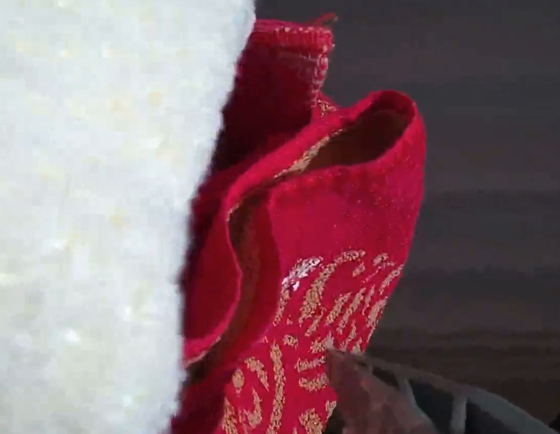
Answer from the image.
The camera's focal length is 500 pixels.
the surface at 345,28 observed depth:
839 mm
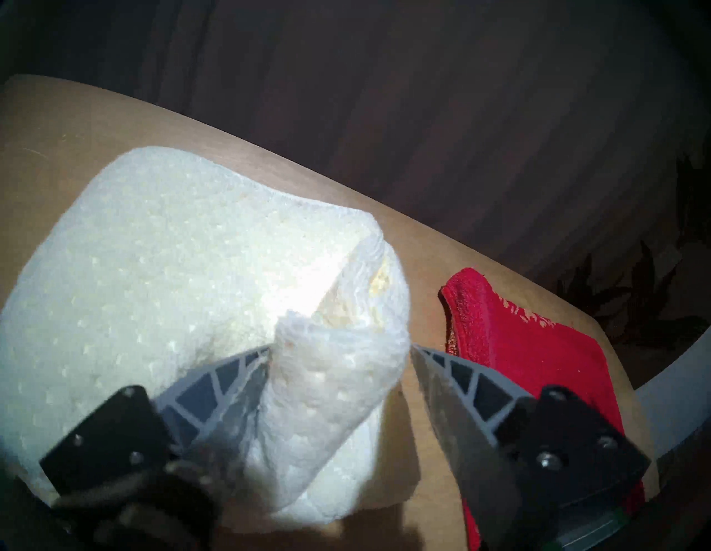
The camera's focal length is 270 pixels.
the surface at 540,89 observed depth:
649 mm
